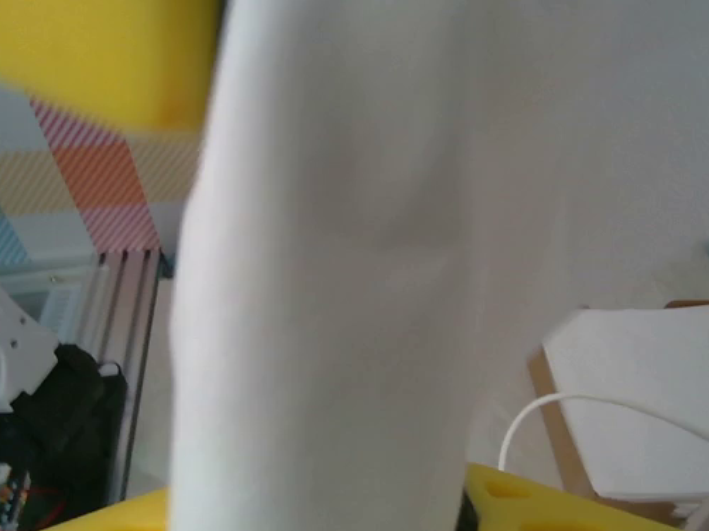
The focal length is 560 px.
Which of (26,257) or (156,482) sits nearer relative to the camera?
(156,482)

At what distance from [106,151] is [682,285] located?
70.4 centimetres

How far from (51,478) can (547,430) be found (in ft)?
1.472

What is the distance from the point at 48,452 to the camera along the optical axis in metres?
0.419

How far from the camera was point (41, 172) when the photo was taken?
0.639 m

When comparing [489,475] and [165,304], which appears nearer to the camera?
[489,475]

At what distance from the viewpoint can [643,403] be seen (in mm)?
480

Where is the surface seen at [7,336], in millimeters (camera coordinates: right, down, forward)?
(-248, 51, 389)

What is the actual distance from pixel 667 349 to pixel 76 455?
54.4 cm

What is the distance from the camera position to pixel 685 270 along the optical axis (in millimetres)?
697

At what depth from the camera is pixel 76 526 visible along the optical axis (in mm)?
68

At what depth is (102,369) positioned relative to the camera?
556 millimetres

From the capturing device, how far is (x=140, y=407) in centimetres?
55.6

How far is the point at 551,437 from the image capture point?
0.518 metres

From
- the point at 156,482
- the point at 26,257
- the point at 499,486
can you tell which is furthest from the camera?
the point at 26,257

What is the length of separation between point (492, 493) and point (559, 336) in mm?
498

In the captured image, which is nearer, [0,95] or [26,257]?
[0,95]

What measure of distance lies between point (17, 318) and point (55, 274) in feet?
1.110

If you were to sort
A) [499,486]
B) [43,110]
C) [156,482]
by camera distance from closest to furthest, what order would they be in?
1. [499,486]
2. [156,482]
3. [43,110]

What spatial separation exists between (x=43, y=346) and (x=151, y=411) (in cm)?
16.4

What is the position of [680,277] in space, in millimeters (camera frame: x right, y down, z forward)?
(403, 15, 688)

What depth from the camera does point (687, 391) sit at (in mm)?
489

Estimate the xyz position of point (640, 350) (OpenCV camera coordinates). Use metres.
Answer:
(0.272, 0.081, 0.526)
